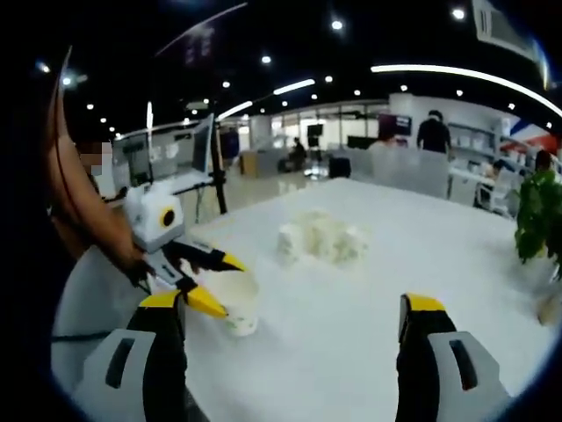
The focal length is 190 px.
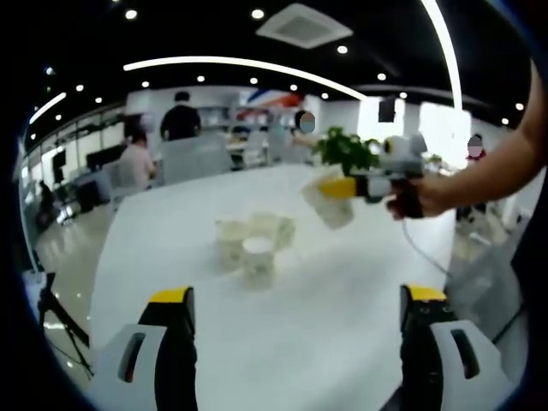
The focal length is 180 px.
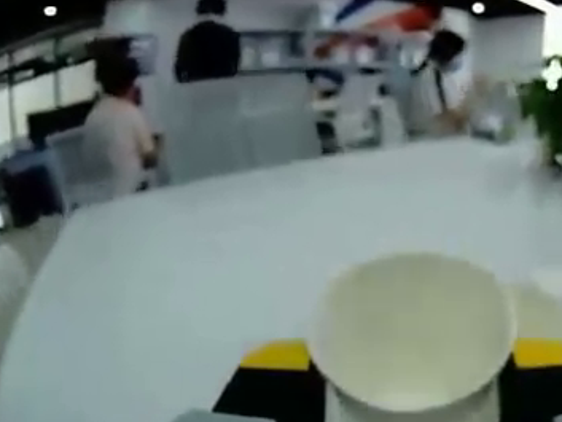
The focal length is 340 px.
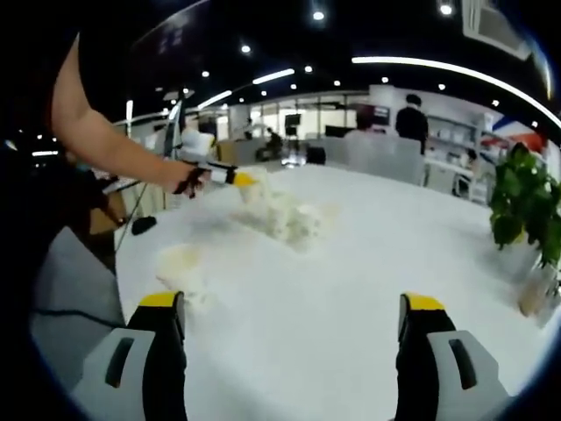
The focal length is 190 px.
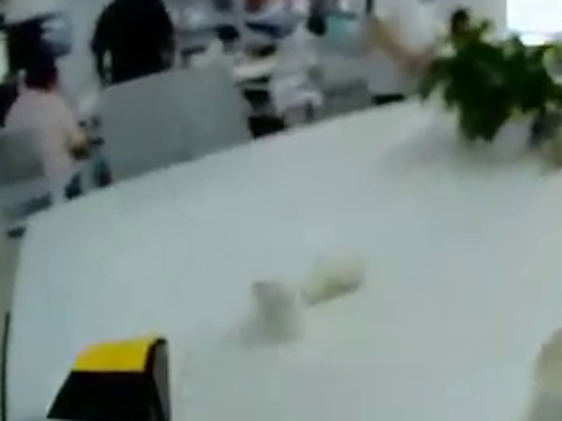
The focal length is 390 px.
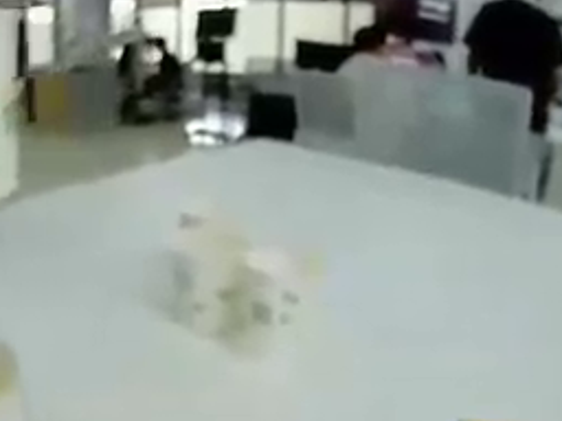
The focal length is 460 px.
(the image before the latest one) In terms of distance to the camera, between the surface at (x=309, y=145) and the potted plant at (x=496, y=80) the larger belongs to the surface at (x=309, y=145).
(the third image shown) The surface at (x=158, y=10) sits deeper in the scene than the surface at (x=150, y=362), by 3.75 metres.
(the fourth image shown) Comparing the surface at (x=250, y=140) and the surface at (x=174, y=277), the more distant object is the surface at (x=250, y=140).
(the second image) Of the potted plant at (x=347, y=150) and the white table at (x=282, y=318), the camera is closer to the white table.
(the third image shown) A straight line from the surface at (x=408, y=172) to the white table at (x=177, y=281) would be 0.57 metres long.
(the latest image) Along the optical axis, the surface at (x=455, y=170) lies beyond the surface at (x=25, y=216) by 0.46 metres.
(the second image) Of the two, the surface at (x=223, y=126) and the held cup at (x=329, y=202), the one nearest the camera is the held cup at (x=329, y=202).
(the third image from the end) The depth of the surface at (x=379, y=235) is 0.42 metres.
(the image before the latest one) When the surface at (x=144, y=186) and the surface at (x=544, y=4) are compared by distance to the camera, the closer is the surface at (x=144, y=186).
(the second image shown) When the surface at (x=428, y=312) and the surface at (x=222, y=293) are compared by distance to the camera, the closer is the surface at (x=428, y=312).
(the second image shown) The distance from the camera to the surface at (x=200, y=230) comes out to 0.48 metres.
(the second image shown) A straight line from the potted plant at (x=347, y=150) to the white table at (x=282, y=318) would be 0.69 metres long.
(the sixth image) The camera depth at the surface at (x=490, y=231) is 0.76 metres.
